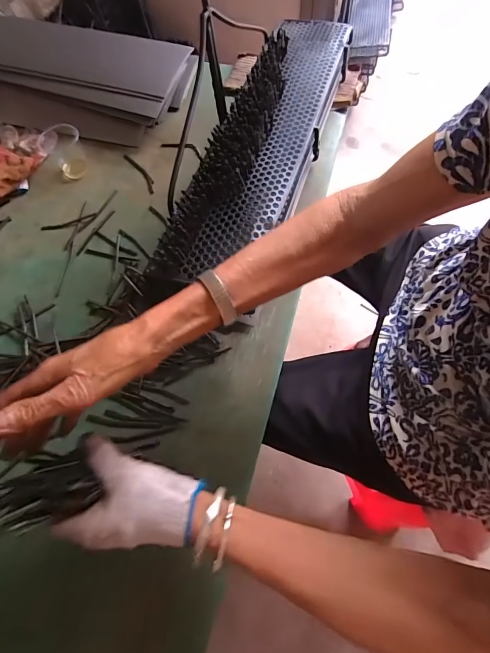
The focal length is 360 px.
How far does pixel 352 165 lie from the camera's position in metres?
1.335

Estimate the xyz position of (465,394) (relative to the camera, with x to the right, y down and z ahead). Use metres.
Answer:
(0.225, 0.062, 0.385)

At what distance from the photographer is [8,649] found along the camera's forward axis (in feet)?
1.463

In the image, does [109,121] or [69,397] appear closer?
[69,397]

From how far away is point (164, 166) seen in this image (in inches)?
23.87

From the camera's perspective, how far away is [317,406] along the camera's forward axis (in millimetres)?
537

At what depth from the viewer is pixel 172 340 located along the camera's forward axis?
1.071 feet

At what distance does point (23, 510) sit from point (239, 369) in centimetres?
25.6

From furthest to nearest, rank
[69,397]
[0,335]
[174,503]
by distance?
[0,335], [174,503], [69,397]

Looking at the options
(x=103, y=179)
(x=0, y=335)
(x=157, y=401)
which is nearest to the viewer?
(x=157, y=401)

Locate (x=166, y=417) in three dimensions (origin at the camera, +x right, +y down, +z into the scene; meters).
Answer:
(-0.096, 0.100, 0.472)

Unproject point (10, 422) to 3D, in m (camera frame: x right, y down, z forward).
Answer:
(-0.169, 0.063, 0.281)

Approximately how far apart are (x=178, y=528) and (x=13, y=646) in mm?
264

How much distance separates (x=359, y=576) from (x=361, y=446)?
197mm

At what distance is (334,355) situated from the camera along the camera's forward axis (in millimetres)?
594

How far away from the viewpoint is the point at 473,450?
39.7 cm

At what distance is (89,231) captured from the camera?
0.575m

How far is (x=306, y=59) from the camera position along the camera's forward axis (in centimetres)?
55.2

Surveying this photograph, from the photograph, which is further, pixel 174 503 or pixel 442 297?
pixel 442 297

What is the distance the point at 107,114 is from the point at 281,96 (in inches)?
13.45

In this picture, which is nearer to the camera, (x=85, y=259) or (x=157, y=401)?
(x=157, y=401)

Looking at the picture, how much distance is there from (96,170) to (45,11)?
3.213ft
